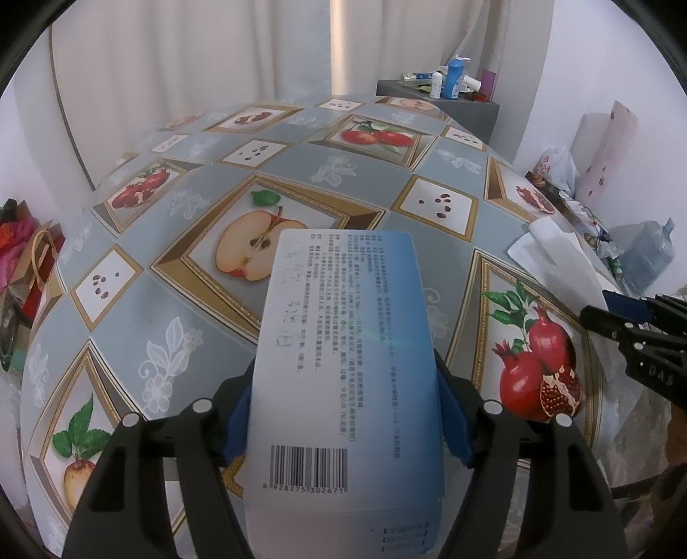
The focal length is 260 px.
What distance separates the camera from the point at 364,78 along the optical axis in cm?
78.9

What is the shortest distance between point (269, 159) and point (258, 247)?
0.13 m

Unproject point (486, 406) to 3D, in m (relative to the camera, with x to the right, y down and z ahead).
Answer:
(0.047, 0.038, 0.071)

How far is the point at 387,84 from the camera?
2.641 feet

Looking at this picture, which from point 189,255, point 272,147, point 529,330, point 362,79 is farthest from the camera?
point 362,79

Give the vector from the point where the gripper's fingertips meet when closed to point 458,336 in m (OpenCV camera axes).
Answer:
(0.065, -0.008, 0.008)

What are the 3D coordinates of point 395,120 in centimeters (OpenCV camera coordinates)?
(7.6, -25.1, 32.9)

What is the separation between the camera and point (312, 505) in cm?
6.4

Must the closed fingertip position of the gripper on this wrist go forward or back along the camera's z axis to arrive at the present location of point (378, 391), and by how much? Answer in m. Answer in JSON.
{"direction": "back", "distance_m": 0.040}

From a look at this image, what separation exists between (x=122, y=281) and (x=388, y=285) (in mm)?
197

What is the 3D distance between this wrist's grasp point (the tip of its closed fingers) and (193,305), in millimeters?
98

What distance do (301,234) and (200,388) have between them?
0.321 ft

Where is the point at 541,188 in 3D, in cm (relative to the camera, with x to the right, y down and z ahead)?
(96.7, -49.6, 95.4)

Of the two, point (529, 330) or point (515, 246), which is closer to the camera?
point (529, 330)

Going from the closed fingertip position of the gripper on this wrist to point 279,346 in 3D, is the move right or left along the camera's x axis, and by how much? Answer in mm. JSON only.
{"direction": "left", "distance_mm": 25}

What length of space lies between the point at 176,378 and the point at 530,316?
223 millimetres

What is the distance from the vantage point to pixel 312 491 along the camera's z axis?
0.07 meters

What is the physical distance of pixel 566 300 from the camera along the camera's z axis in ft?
0.50

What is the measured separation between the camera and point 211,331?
5.37 inches

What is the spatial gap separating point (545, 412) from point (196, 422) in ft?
0.56

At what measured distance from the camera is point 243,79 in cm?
70.5

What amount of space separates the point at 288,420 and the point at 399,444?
40mm

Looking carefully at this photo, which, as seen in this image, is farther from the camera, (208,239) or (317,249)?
(208,239)

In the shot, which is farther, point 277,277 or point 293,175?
point 293,175

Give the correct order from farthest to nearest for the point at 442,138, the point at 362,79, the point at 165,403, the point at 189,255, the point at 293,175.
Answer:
the point at 362,79 > the point at 442,138 > the point at 293,175 > the point at 189,255 > the point at 165,403

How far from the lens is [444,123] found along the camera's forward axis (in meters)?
0.34

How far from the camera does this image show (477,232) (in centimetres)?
18.9
